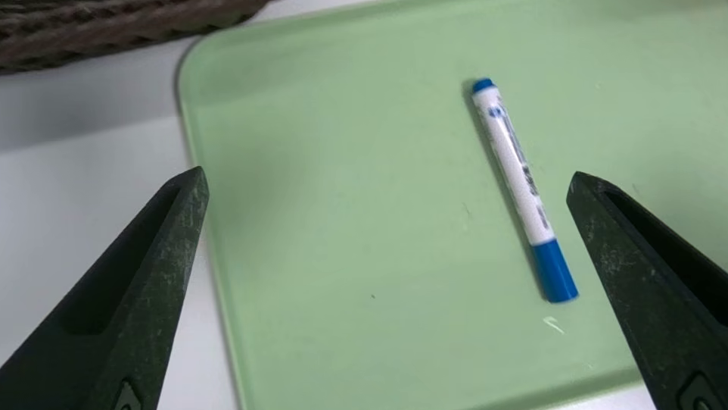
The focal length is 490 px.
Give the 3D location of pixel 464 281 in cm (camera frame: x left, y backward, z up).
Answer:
(-6.3, -30.9, -4.8)

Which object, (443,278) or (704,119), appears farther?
(704,119)

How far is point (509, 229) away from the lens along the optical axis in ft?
1.032

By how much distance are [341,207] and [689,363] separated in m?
0.239

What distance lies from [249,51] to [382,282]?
0.563ft

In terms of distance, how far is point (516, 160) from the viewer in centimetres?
30.2

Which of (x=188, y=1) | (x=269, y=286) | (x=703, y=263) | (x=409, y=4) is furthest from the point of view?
(x=409, y=4)

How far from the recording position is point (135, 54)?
1.023 ft

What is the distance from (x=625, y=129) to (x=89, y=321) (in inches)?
13.34

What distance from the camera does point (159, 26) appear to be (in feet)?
0.725

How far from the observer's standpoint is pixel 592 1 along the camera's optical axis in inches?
13.21

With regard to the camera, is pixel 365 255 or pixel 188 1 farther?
pixel 365 255

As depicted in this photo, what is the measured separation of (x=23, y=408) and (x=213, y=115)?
0.873 feet

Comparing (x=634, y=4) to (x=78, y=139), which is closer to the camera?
(x=78, y=139)

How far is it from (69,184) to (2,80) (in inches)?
3.24

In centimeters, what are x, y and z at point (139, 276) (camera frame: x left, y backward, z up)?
(3.9, -8.4, -1.3)

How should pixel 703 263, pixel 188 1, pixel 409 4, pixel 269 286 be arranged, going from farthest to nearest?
pixel 409 4 → pixel 269 286 → pixel 188 1 → pixel 703 263

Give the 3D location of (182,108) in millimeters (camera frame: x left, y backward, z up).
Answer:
(115, -304, 61)

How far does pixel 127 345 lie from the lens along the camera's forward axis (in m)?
0.076

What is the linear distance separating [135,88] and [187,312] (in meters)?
0.147

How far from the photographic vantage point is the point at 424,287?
307 mm

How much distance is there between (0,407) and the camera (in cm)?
6.2

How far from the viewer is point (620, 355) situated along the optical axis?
31.1 cm
